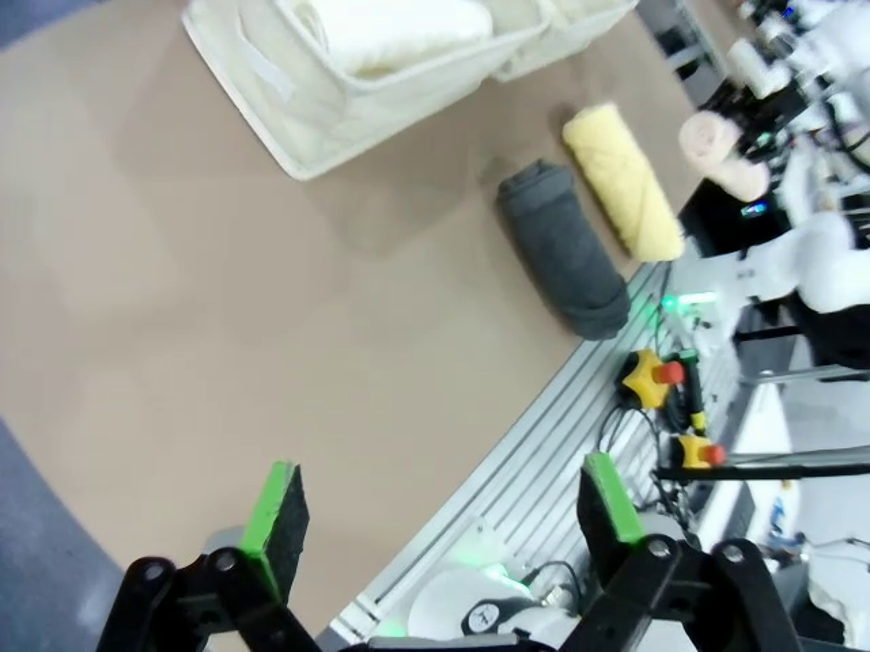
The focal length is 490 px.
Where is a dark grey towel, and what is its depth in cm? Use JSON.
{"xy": [568, 261], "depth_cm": 49.5}
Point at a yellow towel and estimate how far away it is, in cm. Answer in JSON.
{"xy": [612, 159], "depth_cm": 57.3}
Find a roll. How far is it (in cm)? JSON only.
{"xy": [370, 37], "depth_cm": 38.8}
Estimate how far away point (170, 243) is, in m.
0.346
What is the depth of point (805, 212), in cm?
168.9
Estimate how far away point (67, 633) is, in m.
0.788
